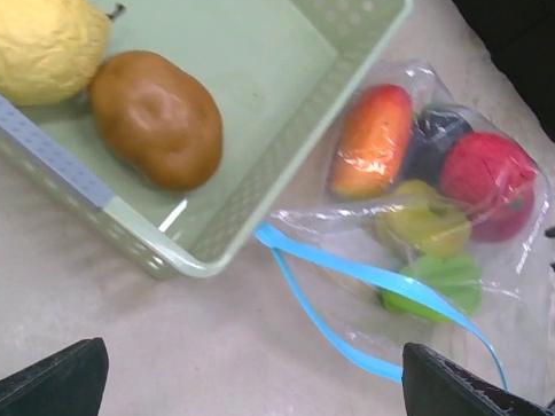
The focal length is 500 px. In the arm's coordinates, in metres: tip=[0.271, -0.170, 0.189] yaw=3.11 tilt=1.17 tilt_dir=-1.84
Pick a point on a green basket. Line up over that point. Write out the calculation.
Green basket: at (279, 49)
Spot straight below the gripper: (122, 377)
Error right in the image ≈ 0.102 m
Error up in the image ≈ 0.267 m
Image right, in the arm's axes = (cos(yaw), sin(yaw)) = (cos(3.11), sin(3.11)) = (-1.000, 0.032)
Image up, in the arm's axes = (-sin(yaw), cos(yaw)) = (-0.032, -1.000)
Move = error right × image right + error up × image up = 0.102 × (-1.000, 0.032) + 0.267 × (-0.032, -1.000) = (-0.111, -0.264) m
New position = tip + move = (0.271, -0.170) + (-0.111, -0.264) = (0.160, -0.434) m
Length of the move = √((-0.111)² + (-0.264)²) = 0.286 m
Lined up before moving (within 0.02 m)? 0.286 ≥ 0.02, so no
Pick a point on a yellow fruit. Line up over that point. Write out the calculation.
Yellow fruit: at (427, 224)
Spot straight below the gripper: (122, 377)
Error right in the image ≈ 0.217 m
Error up in the image ≈ 0.124 m
Image right, in the arm's axes = (cos(yaw), sin(yaw)) = (cos(3.11), sin(3.11)) = (-1.000, 0.032)
Image up, in the arm's axes = (-sin(yaw), cos(yaw)) = (-0.032, -1.000)
Move = error right × image right + error up × image up = 0.217 × (-1.000, 0.032) + 0.124 × (-0.032, -1.000) = (-0.221, -0.117) m
New position = tip + move = (0.271, -0.170) + (-0.221, -0.117) = (0.050, -0.287) m
Length of the move = √((-0.221)² + (-0.117)²) = 0.250 m
Lined up before moving (within 0.02 m)? 0.250 ≥ 0.02, so no
